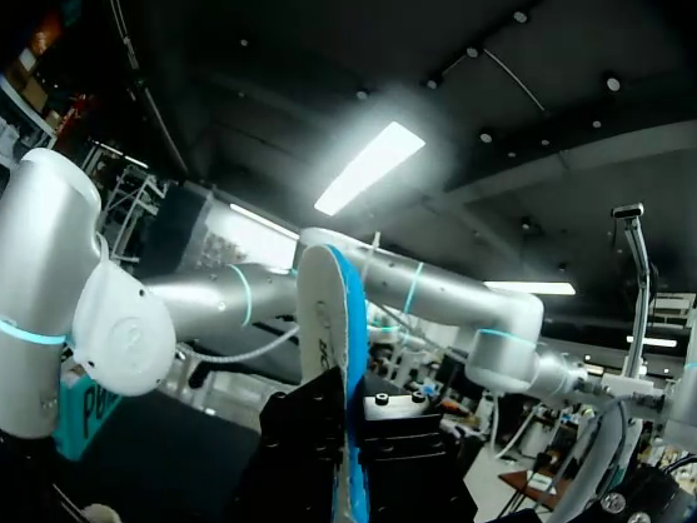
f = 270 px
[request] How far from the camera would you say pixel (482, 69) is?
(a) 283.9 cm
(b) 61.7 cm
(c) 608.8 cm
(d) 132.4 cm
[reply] (d)
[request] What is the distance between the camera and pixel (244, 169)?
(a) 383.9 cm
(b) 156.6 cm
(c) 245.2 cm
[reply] (a)
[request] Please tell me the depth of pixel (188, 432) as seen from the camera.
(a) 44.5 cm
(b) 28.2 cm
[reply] (a)
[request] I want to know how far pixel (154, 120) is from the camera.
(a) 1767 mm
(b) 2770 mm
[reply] (b)
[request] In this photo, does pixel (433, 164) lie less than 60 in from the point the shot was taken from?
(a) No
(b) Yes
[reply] (a)
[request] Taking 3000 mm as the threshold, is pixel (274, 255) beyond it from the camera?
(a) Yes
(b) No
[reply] (a)
